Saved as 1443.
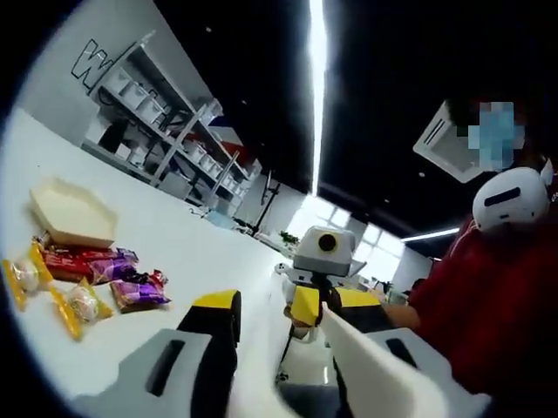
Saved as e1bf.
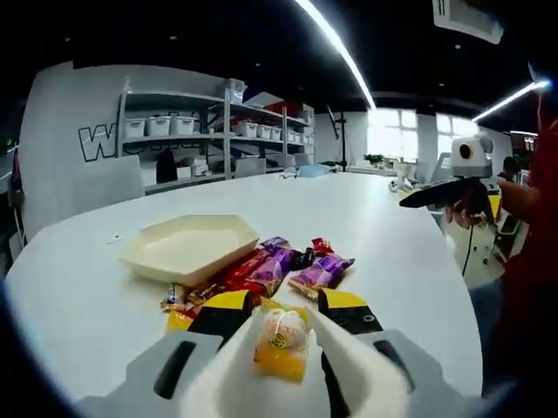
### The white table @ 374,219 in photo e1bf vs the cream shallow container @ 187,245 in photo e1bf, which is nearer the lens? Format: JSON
{"result": "cream shallow container"}

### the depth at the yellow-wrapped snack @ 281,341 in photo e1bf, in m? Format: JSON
{"result_m": 0.10}

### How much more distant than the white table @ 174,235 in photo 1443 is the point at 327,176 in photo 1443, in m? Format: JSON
{"result_m": 3.84}

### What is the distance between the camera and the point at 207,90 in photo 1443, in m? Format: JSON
{"result_m": 2.66}

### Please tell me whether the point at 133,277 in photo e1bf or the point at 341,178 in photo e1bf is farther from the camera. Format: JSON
{"result": "point at 341,178 in photo e1bf"}

